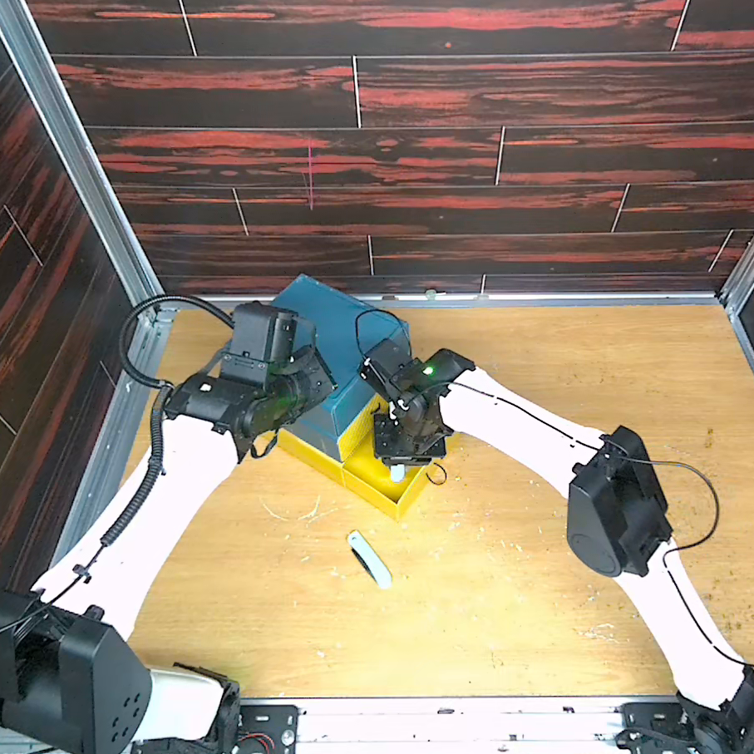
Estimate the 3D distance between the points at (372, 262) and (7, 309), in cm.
60.9
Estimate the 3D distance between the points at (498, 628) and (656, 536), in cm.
32.1
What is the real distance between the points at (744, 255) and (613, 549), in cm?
84.6
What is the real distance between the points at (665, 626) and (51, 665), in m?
0.55
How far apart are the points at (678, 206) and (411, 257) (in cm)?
49.1
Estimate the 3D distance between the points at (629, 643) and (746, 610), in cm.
18.0
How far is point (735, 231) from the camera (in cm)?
115.0
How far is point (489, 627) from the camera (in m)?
0.85
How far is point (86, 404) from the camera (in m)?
1.04
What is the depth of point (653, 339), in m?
1.18
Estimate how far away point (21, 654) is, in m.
0.43
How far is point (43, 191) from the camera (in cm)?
92.3
